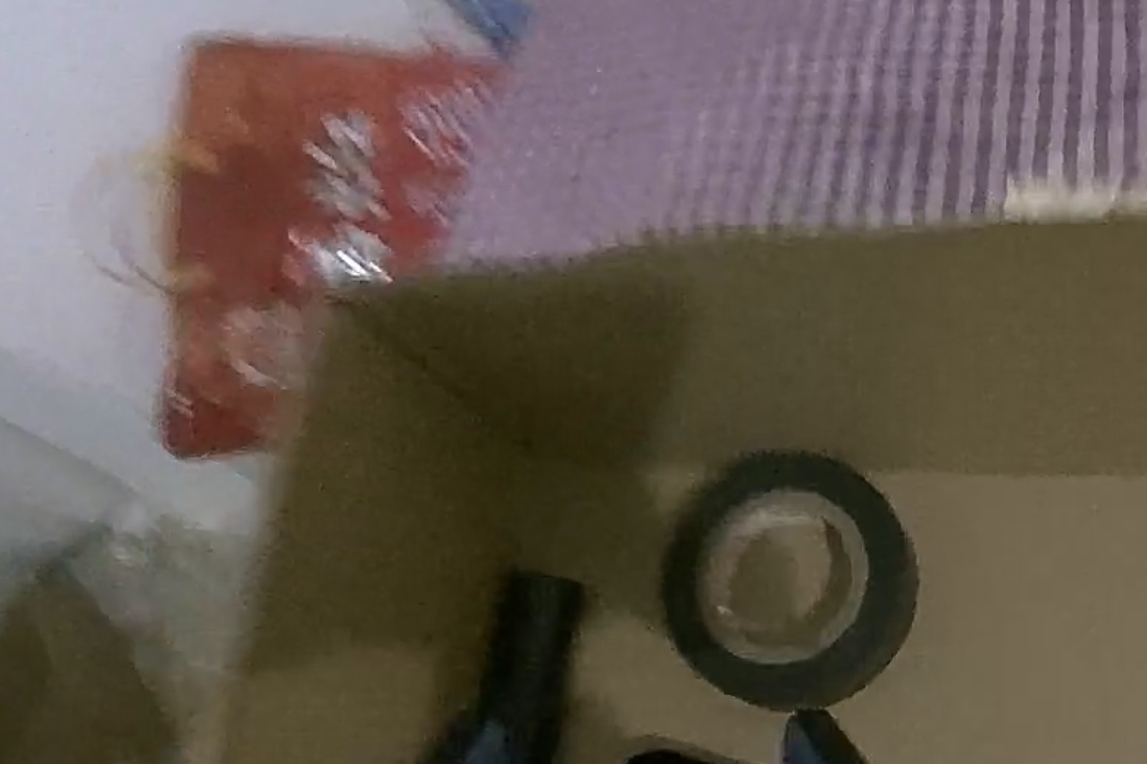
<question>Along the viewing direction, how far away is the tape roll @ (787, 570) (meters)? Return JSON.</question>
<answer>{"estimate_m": 0.289}</answer>
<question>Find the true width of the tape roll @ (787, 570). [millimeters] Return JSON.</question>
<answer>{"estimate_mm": 66}</answer>
